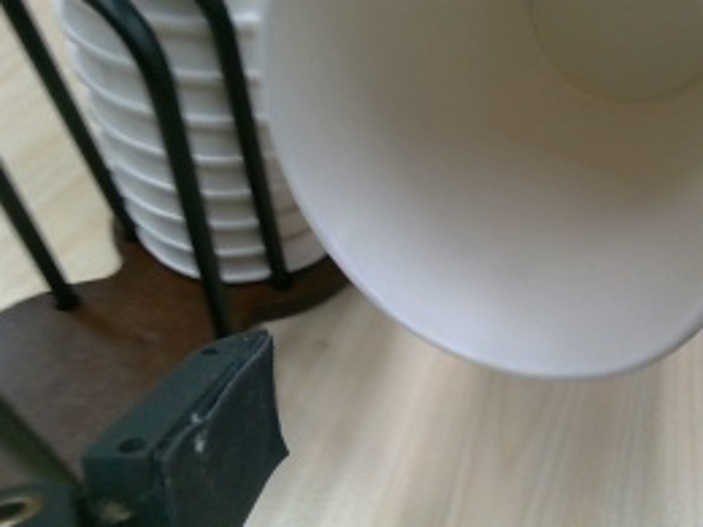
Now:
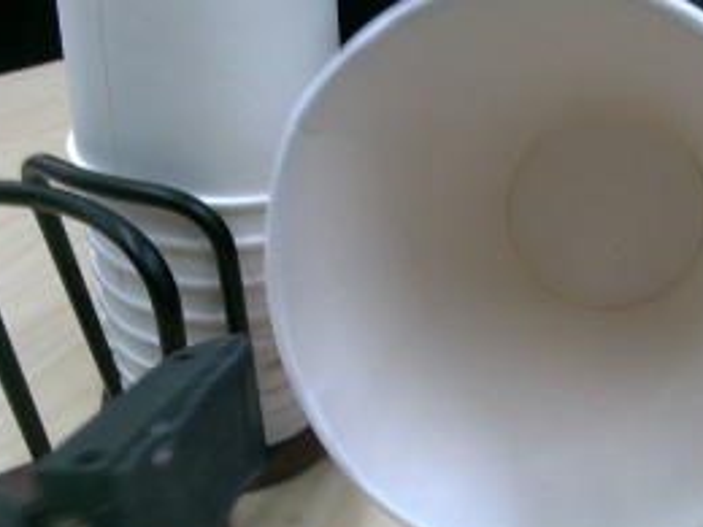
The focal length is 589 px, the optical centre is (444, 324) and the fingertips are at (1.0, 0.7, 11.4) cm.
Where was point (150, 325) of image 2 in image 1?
[150, 133]
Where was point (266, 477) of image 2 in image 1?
[290, 305]
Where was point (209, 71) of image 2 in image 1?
out of view
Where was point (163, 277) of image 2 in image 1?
[161, 70]
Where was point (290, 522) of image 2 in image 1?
[318, 349]
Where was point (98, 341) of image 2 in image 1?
[95, 163]
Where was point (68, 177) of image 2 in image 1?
out of view
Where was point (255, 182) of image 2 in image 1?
out of view
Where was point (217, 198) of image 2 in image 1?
out of view
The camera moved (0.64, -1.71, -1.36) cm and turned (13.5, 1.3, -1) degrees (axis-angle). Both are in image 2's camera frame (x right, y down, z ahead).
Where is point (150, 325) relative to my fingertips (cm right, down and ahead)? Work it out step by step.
Same point in image 1: (150, 133)
Lens distortion: small
Corrected for the turn = (150, 133) rotated by (-13.5, -1.3, 1) degrees = (150, 272)
Parallax in y = 272 - 325 = -53 px
Pixels from centre = 272 - 324 = -52 px
Depth = (focal length * move down - pixels from centre * move ahead) / parallax = (589 * (-1.71) - (-52) * (-1.36)) / (-53) = (-1007.19 - 70.72) / (-53) = -1077.91 / (-53) = 20.3 cm
Right of the camera = (x - centre x) * depth / focal length = (150 - 444) * 20.3 / 589 = -10.1 cm
Down from the camera = (y - centre y) * depth / focal length = (325 - 324) * 20.3 / 589 = 0.0 cm
Offset = (right, down, depth) - fingertips = (-10.1, 0.0, 20.3) - (1.0, 0.7, 11.4) = (-11.1, -0.7, 8.9) cm
Between the fingers? no
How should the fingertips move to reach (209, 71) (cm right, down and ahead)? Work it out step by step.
Same point in image 1: out of view, so can't triangulate
Estimated depth: about 15.0 cm
Right of the camera = (x - centre x) * depth / focal length = (209 - 444) * 15.0 / 589 = -6.0 cm
Down from the camera = (y - centre y) * depth / focal length = (71 - 324) * 15.0 / 589 = -6.4 cm
Offset = (right, down, depth) - fingertips = (-6.0, -6.4, 15.0) - (1.0, 0.7, 11.4) = (-7.0, -7.1, 3.6) cm
Between the fingers? no
